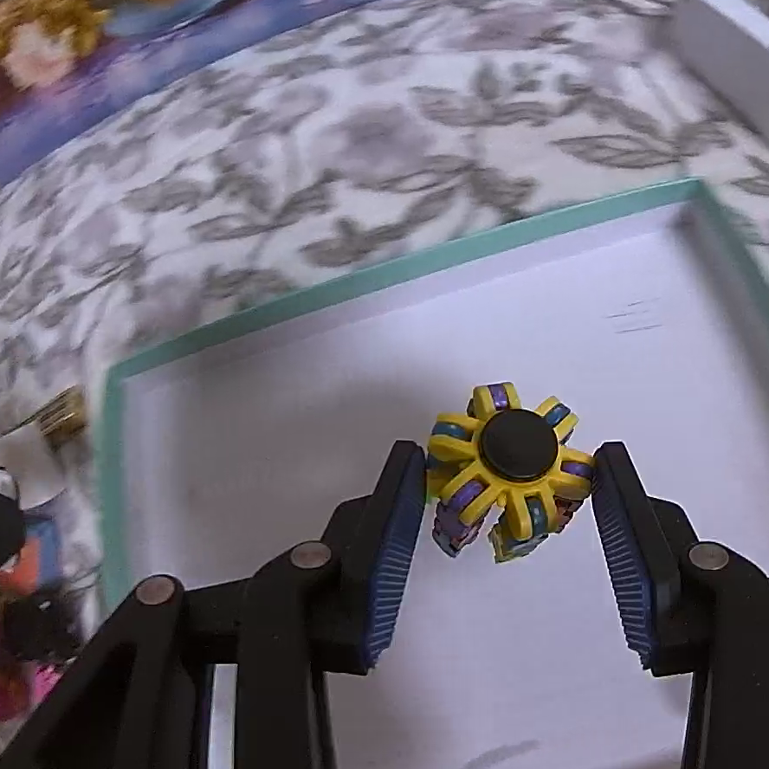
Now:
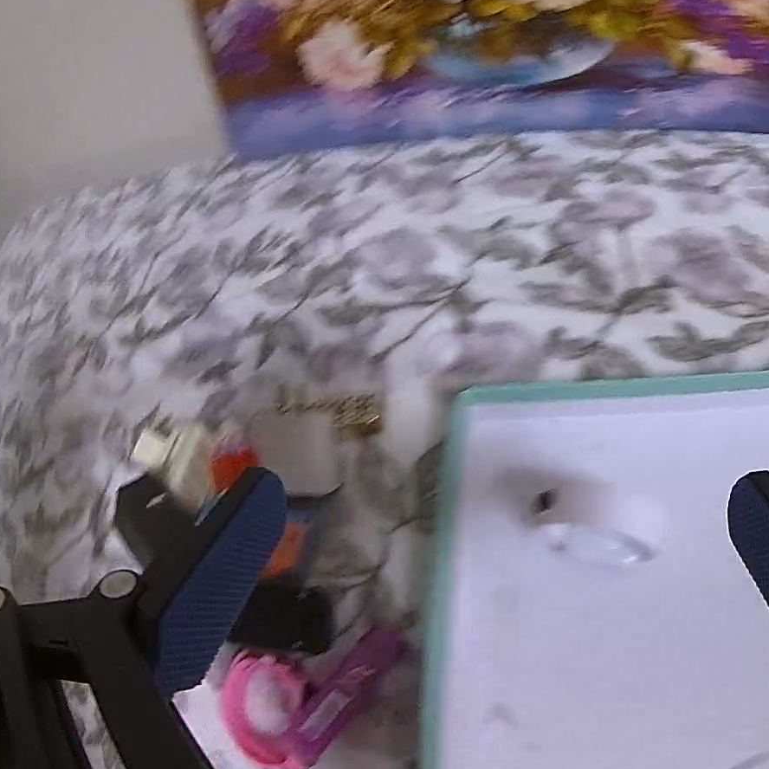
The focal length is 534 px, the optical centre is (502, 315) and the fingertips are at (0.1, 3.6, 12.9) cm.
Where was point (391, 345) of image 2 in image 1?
[87, 333]
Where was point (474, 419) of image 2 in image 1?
[129, 394]
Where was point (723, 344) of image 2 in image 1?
[389, 230]
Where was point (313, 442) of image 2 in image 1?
[35, 452]
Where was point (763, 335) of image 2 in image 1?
[444, 206]
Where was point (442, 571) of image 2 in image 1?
[111, 562]
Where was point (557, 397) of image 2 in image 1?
[189, 350]
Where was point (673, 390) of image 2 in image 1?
[311, 305]
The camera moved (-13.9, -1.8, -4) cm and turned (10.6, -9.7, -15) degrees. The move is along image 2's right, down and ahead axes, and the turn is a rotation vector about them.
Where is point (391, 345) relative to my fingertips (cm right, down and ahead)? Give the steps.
In image 1: (87, 333)
Lens distortion: too large to triangulate
Estimated depth ≈ 33.3 cm
Right of the camera = (x − centre x) × depth ÷ focal length = (391 − 502) × 33.3 ÷ 534 = -6.9 cm
Down from the camera = (y − centre y) × depth ÷ focal length = (345 − 315) × 33.3 ÷ 534 = 1.9 cm
Offset = (right, down, depth) − fingertips = (-6.9, 1.9, 33.3) − (0.1, 3.6, 12.9) = (-7.0, -1.7, 20.4) cm
Between the fingers? no
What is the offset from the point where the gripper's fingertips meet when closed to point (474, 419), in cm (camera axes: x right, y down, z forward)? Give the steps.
In image 1: (129, 394)
Lens distortion: too large to triangulate
Estimated depth ≈ 28.5 cm
Right of the camera = (x − centre x) × depth ÷ focal length = (474 − 502) × 28.5 ÷ 534 = -1.5 cm
Down from the camera = (y − centre y) × depth ÷ focal length = (419 − 315) × 28.5 ÷ 534 = 5.6 cm
Offset = (right, down, depth) − fingertips = (-1.5, 5.6, 28.5) − (0.1, 3.6, 12.9) = (-1.6, 2.0, 15.6) cm
Between the fingers? no
